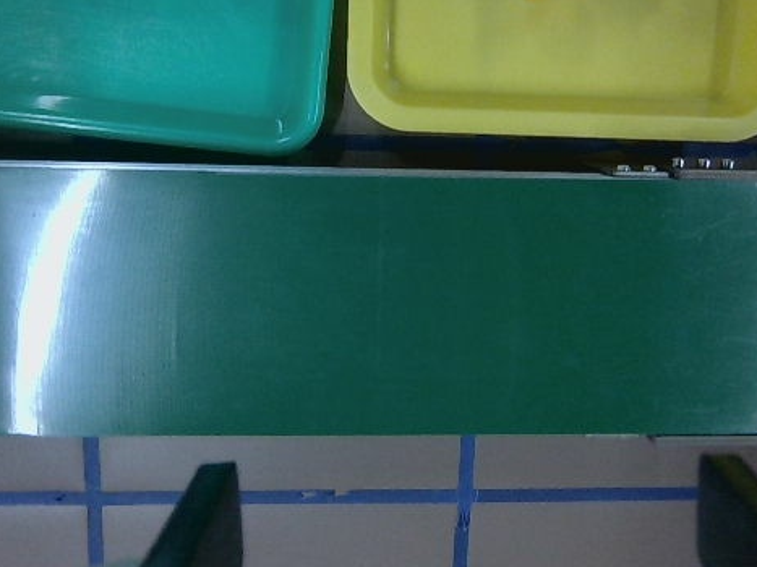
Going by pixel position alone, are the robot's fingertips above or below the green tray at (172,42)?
below
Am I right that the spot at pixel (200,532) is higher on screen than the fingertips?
no
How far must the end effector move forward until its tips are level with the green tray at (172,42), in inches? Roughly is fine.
approximately 12 inches
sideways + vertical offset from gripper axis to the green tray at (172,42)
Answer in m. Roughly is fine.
left: 0.15 metres, up: 0.12 metres
